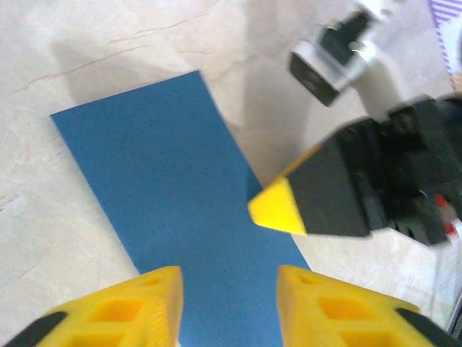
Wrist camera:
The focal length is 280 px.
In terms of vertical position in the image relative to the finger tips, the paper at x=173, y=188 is further up.
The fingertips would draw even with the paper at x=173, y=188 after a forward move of 7.6 centimetres.
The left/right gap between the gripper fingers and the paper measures 3.1 centimetres to the left.
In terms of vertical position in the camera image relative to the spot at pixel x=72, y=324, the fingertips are further up.
